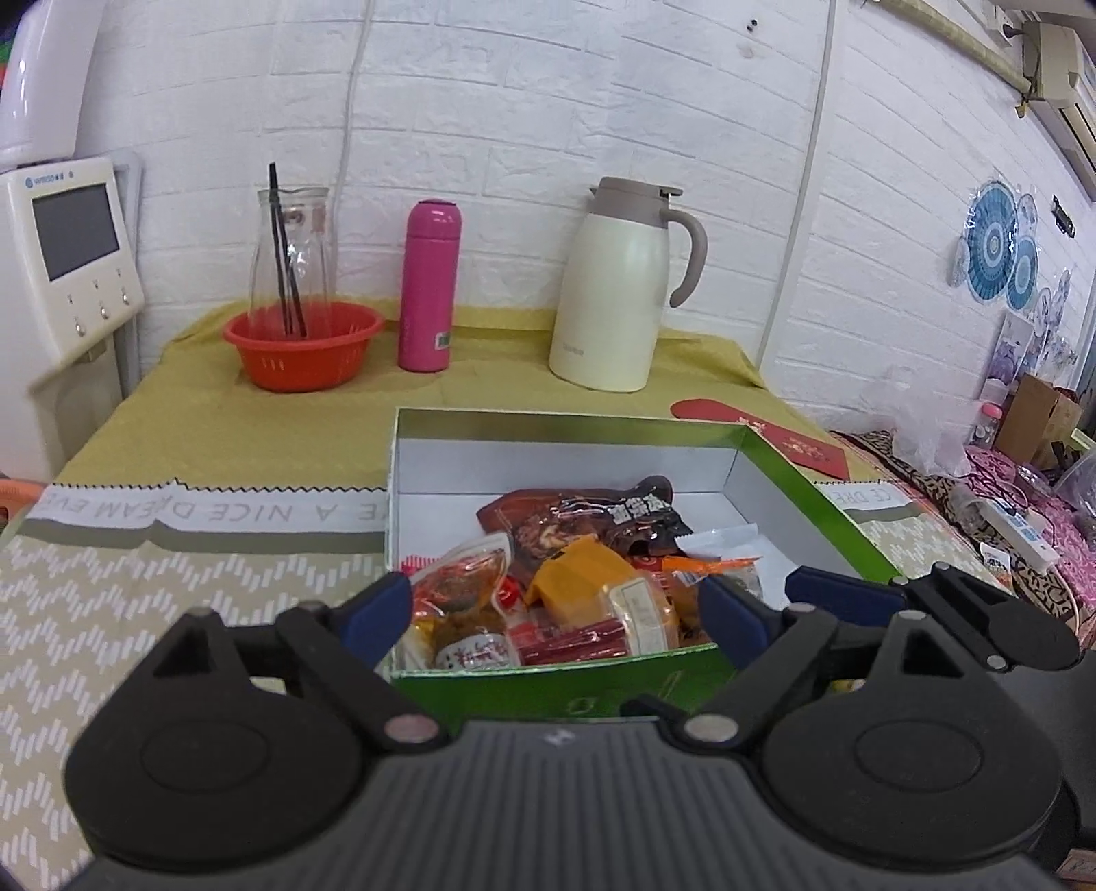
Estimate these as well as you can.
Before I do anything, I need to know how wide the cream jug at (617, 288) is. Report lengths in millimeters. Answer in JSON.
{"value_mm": 150}

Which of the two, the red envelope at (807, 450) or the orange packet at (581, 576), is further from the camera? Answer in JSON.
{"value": "red envelope"}

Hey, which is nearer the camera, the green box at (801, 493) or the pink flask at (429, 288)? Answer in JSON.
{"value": "green box"}

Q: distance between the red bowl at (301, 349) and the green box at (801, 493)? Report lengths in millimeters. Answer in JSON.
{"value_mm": 448}

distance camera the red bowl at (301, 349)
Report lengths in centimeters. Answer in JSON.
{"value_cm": 42.9}

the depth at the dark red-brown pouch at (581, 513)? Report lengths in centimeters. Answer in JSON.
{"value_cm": 34.5}

